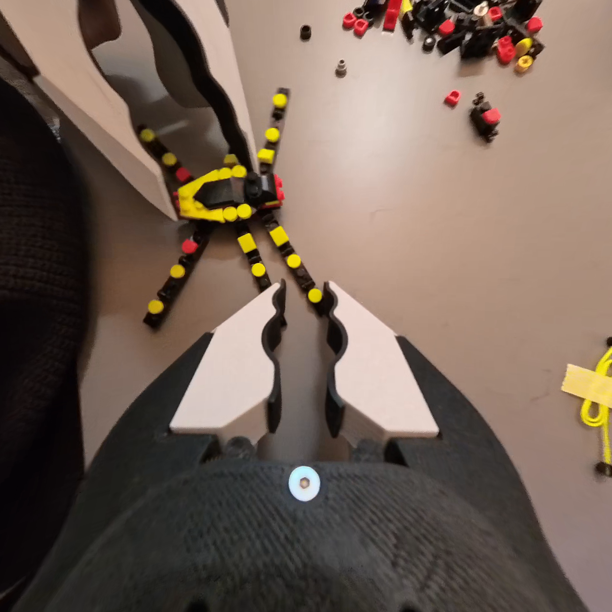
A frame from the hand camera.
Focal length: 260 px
- Which one is less deep in the scene, point column 1, row 394 or the grey round stud seen at column 341, row 68?
A) the grey round stud seen at column 341, row 68 B) point column 1, row 394
- B
- Give an estimate of the distance between point column 301, row 238 and the grey round stud seen at column 341, row 68.
A) 0.049 m B) 0.117 m C) 0.075 m
- B
- What's the distance from my viewpoint to point column 348, row 291?
A) 0.258 m B) 0.095 m C) 0.057 m D) 0.156 m
- D
- So how far away from us is point column 444, row 137 in this picture?
A) 0.082 m B) 0.163 m
- B
- Distance of point column 430, row 82 from the lens?
A) 0.167 m B) 0.735 m C) 0.351 m D) 0.080 m
- A
- What's the depth of point column 533, row 52 in this frame?
A) 0.101 m B) 0.160 m C) 0.254 m
- B
- depth of point column 301, row 238
A) 0.115 m B) 0.161 m
- B
- what depth is point column 342, row 8 at
A) 0.347 m B) 0.177 m
- B
